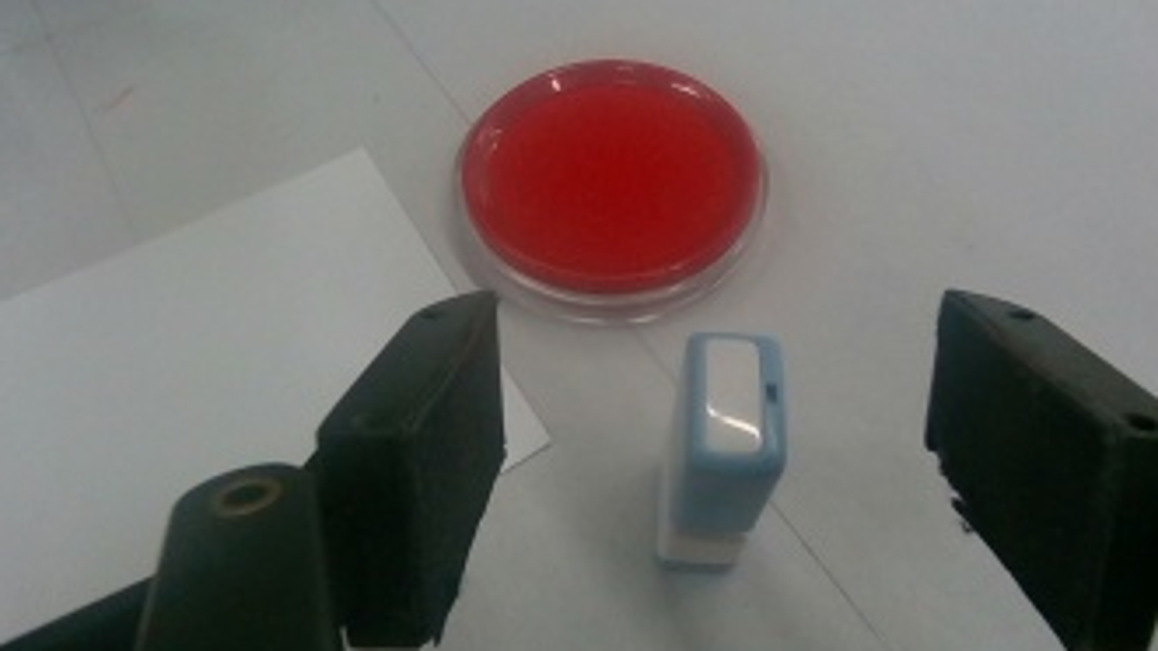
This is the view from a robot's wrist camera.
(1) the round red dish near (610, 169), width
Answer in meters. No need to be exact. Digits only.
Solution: 0.07
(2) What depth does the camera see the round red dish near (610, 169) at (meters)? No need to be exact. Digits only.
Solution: 0.20
